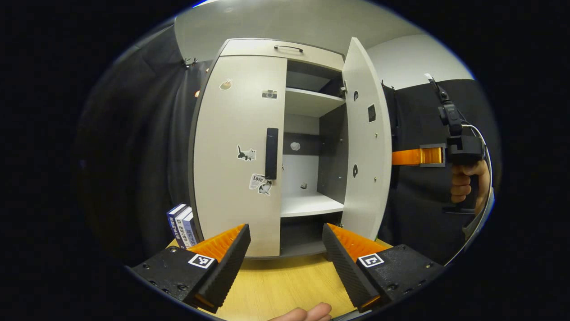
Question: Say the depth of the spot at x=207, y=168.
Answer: about 34.0 centimetres

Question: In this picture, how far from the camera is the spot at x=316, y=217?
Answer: about 74.5 centimetres

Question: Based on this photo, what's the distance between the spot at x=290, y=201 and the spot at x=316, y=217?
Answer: about 31.0 centimetres

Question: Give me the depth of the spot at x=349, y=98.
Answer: about 41.4 centimetres

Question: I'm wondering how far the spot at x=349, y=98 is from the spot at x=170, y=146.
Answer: about 95.3 centimetres

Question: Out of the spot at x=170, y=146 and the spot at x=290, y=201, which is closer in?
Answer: the spot at x=290, y=201

